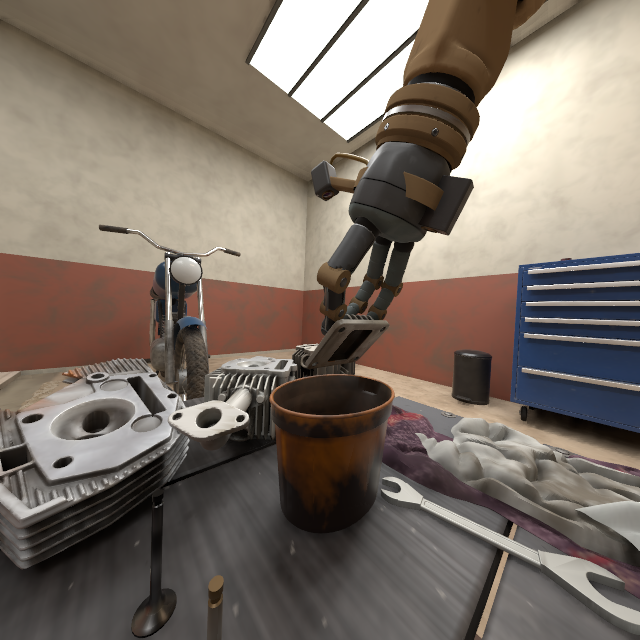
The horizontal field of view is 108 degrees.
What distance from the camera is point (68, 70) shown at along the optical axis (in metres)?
2.007

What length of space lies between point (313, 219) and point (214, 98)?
1758 mm

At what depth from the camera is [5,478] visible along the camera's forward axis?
0.139m

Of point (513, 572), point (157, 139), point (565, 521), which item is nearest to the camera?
point (513, 572)

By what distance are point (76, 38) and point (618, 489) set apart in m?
3.753

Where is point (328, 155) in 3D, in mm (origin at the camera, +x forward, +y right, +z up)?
(3128, 117, 2256)

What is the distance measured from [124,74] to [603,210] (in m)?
4.050

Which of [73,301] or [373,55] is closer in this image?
[373,55]

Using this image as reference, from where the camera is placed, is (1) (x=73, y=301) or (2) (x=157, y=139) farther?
(2) (x=157, y=139)

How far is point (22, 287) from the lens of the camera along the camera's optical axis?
1.895 m

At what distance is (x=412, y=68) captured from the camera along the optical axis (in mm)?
136

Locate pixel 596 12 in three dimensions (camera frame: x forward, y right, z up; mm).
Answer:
(1483, 1798, 1999)

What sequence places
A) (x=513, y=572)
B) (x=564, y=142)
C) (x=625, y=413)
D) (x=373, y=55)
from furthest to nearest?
(x=373, y=55) > (x=564, y=142) > (x=625, y=413) > (x=513, y=572)

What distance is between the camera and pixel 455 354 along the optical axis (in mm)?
1801

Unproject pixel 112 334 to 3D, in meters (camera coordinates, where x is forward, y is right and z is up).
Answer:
(2.273, -2.068, -0.145)

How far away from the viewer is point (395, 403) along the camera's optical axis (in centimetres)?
44.0

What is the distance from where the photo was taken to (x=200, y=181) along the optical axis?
2.727 m

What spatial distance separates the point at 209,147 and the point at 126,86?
0.800m

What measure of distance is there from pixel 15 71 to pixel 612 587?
378.8cm

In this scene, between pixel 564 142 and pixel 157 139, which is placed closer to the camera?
pixel 564 142

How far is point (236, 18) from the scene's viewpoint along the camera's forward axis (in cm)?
170.5

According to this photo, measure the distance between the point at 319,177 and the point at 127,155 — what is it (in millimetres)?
3225

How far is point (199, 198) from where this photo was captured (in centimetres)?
272.8
